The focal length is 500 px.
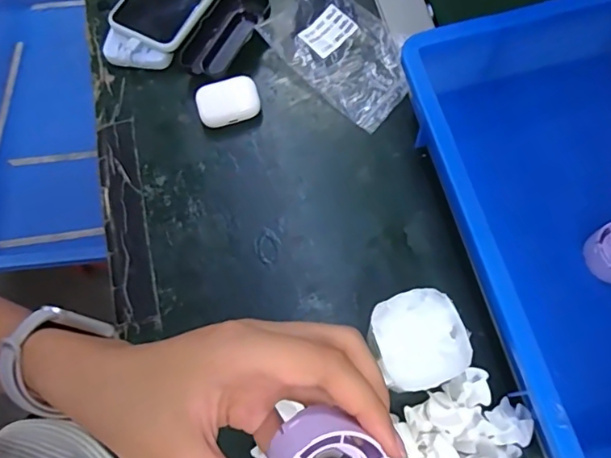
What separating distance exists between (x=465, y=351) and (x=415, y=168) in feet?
0.614

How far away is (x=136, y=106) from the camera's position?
51.4 centimetres

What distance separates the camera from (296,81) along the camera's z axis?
0.502 meters

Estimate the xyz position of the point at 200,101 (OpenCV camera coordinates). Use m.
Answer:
(-0.101, -0.124, 0.488)

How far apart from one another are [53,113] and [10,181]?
130mm

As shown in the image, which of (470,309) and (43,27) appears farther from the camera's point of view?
(43,27)

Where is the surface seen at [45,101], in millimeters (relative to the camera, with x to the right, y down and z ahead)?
(-429, -212, 844)

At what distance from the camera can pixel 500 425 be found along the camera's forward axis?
1.169 feet

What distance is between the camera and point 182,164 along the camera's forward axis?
0.479 metres

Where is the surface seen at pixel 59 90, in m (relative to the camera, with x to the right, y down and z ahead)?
(-0.409, -0.230, 0.849)

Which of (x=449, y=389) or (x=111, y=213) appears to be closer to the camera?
(x=449, y=389)

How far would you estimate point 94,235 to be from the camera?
0.759 meters

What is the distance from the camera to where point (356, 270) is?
16.83 inches

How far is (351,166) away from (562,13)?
8.81 inches

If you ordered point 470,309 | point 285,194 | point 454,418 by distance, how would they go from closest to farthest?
point 454,418 < point 470,309 < point 285,194

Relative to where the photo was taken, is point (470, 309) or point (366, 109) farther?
point (366, 109)

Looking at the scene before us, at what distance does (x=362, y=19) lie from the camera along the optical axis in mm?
519

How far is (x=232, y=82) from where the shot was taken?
48.7 centimetres

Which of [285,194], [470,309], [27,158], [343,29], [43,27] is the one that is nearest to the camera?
[470,309]

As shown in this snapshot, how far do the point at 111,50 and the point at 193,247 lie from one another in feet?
0.767

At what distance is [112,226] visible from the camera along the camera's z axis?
0.463 meters

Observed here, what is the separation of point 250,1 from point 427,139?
0.805 feet

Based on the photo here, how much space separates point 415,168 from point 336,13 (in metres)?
0.185
